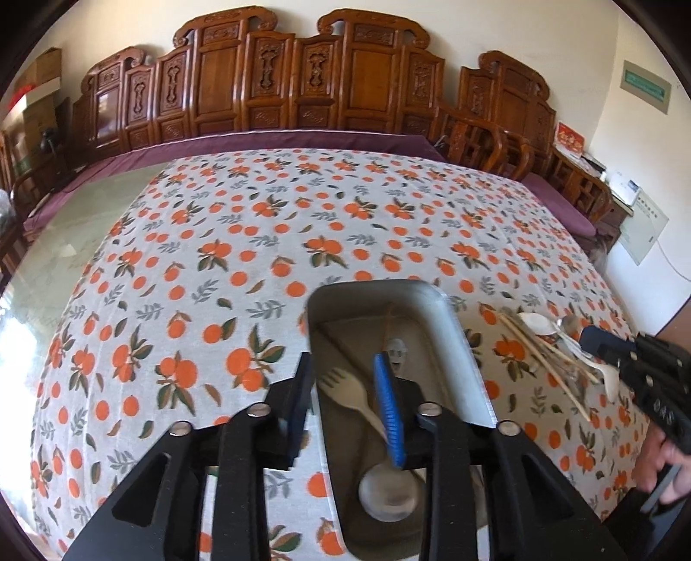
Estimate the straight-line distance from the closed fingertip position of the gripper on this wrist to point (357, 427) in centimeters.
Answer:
9.6

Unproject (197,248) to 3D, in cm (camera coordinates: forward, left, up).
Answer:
(30.5, 19.3, 5.9)

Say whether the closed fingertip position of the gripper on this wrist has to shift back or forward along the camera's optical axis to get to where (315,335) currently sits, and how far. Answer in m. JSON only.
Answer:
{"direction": "forward", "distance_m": 0.113}

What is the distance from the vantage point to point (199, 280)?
272mm

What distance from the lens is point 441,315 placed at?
0.742 ft

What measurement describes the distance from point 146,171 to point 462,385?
2.435 ft

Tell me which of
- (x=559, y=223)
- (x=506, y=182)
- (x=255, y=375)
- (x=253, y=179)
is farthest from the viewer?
(x=506, y=182)

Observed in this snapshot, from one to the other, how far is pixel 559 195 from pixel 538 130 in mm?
449

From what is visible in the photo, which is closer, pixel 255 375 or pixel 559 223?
pixel 255 375

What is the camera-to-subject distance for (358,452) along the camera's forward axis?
18.0 cm

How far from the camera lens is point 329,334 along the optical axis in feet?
0.805

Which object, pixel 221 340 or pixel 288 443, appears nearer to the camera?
pixel 288 443

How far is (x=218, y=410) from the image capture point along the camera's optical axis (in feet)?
0.615

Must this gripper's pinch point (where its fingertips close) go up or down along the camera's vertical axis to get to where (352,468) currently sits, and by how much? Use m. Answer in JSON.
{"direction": "down", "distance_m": 0.098}

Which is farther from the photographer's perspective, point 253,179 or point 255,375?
point 253,179

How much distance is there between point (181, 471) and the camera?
5.1 centimetres

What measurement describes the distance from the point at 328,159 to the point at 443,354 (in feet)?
1.532

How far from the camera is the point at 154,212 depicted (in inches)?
13.82

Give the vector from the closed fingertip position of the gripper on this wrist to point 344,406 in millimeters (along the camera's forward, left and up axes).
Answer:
(74, 0, -58)

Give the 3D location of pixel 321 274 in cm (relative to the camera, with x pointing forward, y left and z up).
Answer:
(29.7, 2.7, 2.2)

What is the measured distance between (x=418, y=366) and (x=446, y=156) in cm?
103.6

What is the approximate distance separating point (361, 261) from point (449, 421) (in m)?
0.259

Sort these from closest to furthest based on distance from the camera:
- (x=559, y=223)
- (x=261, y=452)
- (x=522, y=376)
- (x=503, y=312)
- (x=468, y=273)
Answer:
(x=261, y=452) < (x=522, y=376) < (x=503, y=312) < (x=468, y=273) < (x=559, y=223)

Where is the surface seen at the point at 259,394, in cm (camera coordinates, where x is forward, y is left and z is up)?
(20.3, 7.1, -8.4)

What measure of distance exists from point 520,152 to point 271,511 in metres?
1.058

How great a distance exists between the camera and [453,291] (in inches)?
11.87

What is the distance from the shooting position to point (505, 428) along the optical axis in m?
0.062
